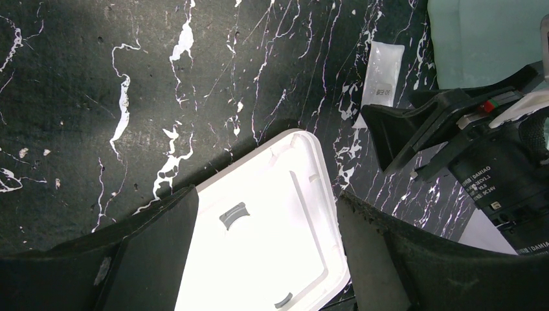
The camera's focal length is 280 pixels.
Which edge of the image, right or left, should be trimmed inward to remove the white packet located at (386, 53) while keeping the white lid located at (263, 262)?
right
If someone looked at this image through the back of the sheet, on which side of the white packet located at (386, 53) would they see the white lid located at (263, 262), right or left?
right
